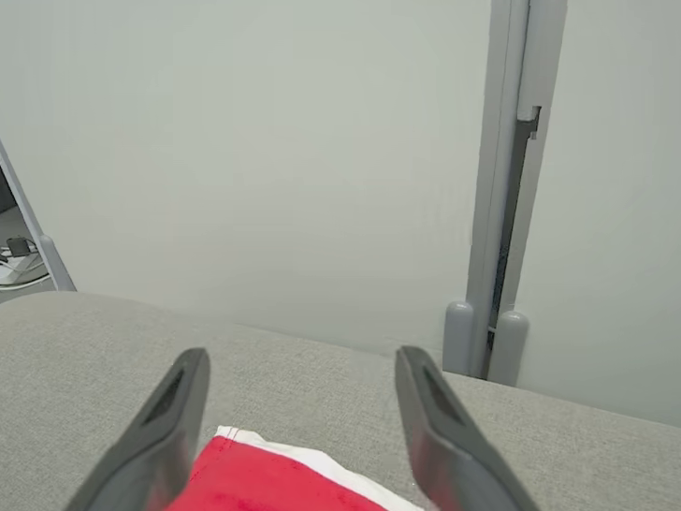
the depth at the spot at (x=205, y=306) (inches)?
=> Roughly 36.7 inches
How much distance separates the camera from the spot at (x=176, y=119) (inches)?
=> Roughly 29.8 inches
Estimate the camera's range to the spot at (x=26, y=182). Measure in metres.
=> Roughly 1.012 metres
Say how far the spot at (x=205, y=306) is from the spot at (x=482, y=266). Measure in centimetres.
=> Roughly 55.6 centimetres
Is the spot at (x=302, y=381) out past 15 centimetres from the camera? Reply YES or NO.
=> YES
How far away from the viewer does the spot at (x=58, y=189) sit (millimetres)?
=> Roughly 976 millimetres
